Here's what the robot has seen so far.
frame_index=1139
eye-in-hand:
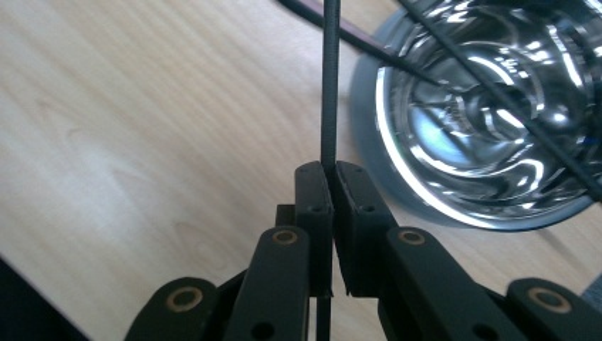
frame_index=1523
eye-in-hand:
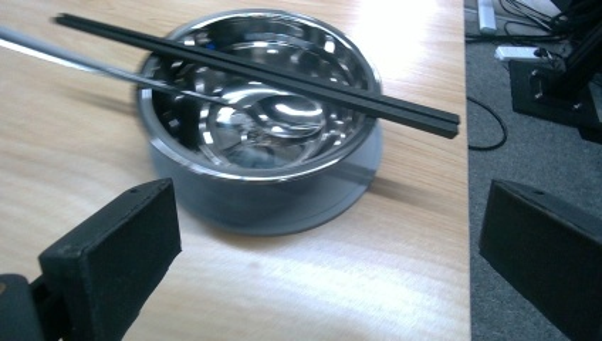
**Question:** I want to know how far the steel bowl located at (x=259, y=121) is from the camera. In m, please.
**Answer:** 0.207 m.

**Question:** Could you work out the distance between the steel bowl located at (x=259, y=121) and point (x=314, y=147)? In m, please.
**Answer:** 0.041 m.

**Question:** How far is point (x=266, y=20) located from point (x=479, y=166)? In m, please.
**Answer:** 1.002 m.

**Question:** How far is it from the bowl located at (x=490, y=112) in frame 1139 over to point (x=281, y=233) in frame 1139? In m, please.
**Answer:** 0.174 m.

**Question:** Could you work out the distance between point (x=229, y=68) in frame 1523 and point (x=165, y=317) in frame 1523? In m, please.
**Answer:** 0.133 m.

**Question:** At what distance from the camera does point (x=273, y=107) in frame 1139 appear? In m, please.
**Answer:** 0.208 m.

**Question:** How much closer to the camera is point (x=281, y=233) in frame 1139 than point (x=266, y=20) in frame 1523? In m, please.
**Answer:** 0.136 m.

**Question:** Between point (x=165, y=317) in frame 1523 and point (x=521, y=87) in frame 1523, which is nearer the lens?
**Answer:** Point (x=165, y=317) in frame 1523.

